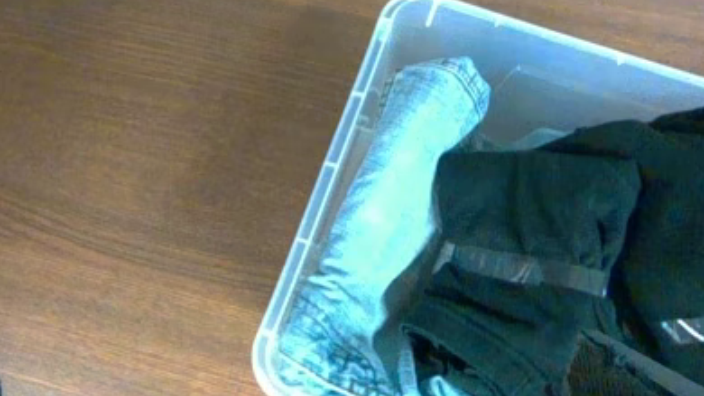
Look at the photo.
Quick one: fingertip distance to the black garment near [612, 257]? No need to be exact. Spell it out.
eleven inches

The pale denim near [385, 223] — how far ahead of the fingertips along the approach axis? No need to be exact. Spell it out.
nine inches

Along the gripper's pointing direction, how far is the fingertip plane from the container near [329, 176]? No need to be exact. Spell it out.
ten inches

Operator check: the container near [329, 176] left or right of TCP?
right

